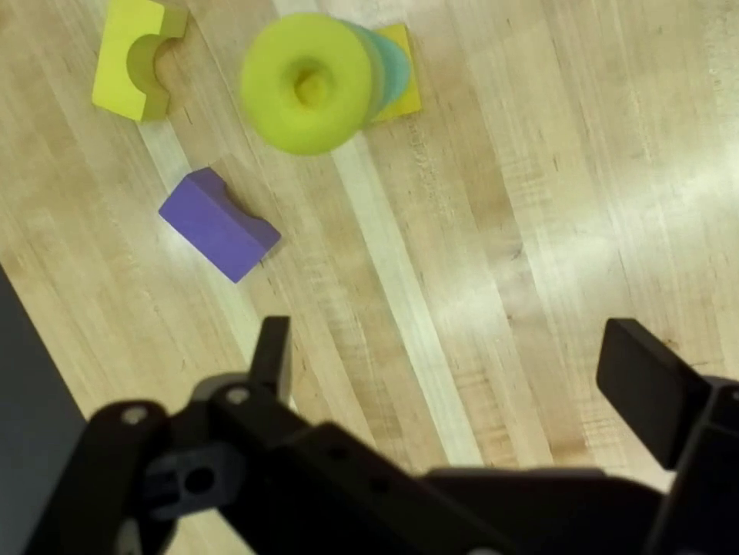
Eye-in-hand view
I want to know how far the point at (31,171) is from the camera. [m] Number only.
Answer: 0.439
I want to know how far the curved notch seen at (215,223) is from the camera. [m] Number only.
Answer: 0.387
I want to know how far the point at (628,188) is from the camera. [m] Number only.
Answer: 0.380
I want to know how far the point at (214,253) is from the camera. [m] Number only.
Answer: 0.394
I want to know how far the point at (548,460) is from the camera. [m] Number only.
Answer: 0.456
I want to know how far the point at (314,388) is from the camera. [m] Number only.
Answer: 0.466
